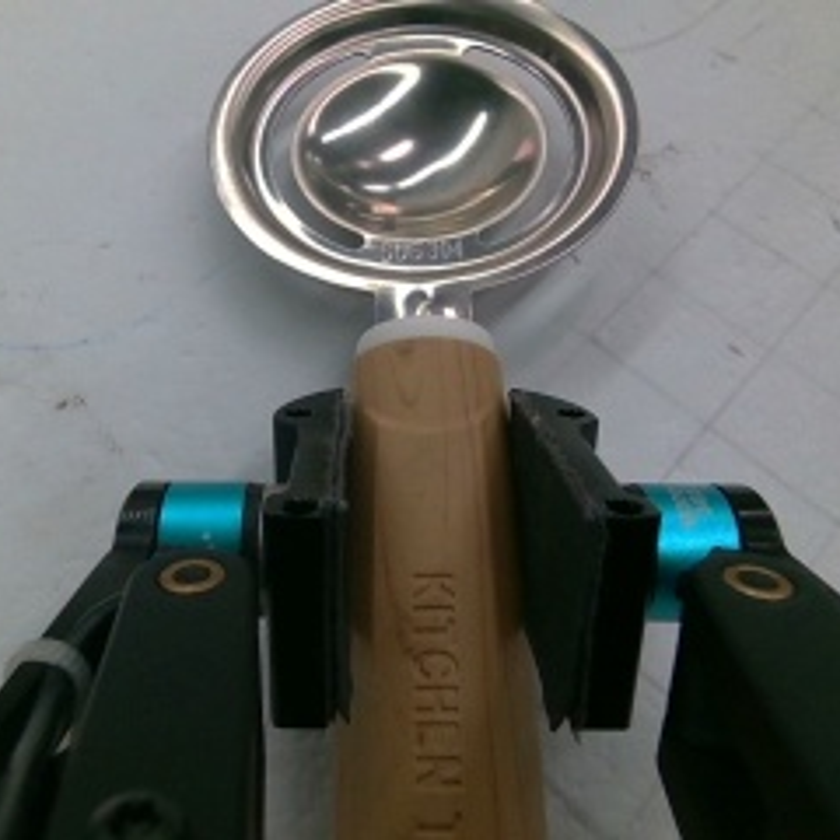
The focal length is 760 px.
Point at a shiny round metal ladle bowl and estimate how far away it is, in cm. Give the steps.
Position in the image: (421, 131)
Opposite edges: (211, 157), (631, 157)
Apparent size = 631 - 211 = 420 px
Physical size ≈ 6.6 cm
Depth = focal length × physical size / apparent size = 760 × 6.6 / 420 = 11.9 cm
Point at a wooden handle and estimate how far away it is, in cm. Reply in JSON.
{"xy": [439, 740], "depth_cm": 7.2}
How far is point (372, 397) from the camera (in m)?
0.09
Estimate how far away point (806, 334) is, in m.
0.13
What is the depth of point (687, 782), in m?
0.07
